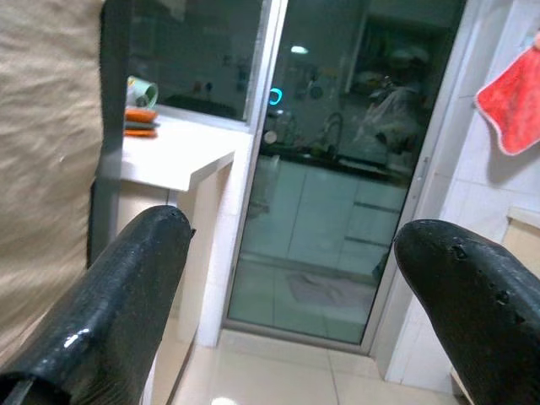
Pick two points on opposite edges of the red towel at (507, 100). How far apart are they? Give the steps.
Physical size: about 22.1 cm
Edges: (507, 67), (507, 153)
Size in pixels = 153 - 67 = 86 px
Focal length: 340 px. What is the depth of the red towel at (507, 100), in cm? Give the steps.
Distance = focal length * physical size / size in pixels = 340 * 22.1 / 86 = 87.4 cm
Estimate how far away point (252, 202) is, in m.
1.25
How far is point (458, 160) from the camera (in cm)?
95.0
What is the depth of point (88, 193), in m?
0.38
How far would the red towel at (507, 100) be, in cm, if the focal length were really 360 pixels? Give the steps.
Distance = focal length * physical size / size in pixels = 360 * 22.1 / 86 = 92.5 cm
